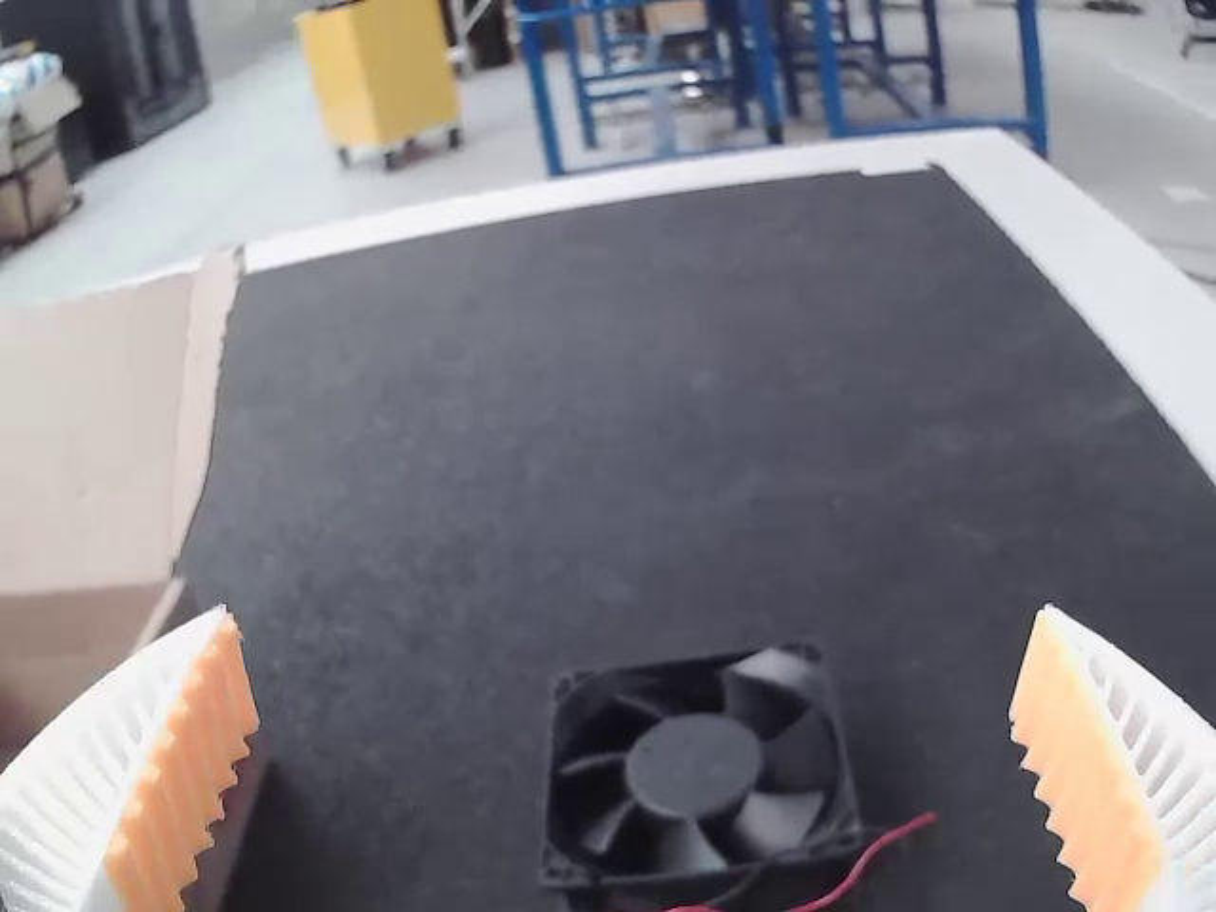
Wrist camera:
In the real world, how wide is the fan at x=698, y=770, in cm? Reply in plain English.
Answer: The true width of the fan at x=698, y=770 is 9.1 cm.
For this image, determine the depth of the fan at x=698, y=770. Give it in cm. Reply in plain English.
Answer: The fan at x=698, y=770 lies at roughly 30.6 cm from the camera.
